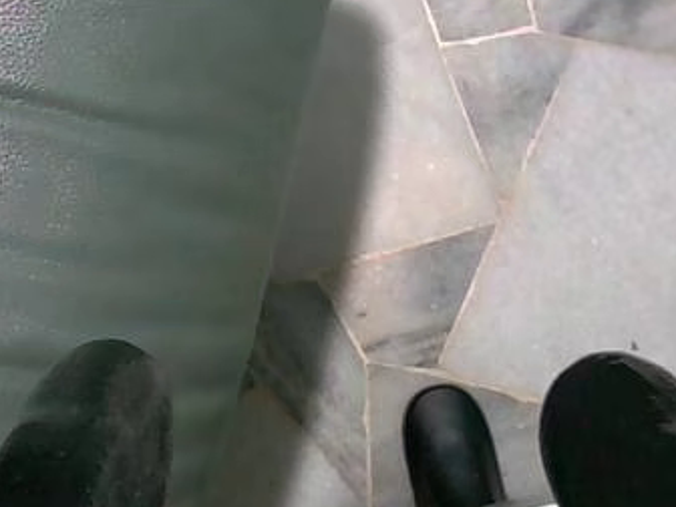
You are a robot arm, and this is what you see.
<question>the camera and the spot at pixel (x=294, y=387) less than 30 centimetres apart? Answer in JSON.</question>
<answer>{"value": false}</answer>
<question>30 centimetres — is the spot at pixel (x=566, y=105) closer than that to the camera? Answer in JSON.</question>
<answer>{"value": false}</answer>
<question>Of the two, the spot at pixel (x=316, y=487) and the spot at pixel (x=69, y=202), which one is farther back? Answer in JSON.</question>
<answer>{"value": "spot at pixel (x=316, y=487)"}</answer>
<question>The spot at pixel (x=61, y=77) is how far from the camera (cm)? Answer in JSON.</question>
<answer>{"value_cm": 20.6}</answer>
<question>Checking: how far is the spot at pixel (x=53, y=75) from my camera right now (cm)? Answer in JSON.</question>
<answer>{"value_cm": 20.5}</answer>
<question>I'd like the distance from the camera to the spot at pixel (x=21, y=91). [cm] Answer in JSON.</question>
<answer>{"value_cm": 19.8}</answer>
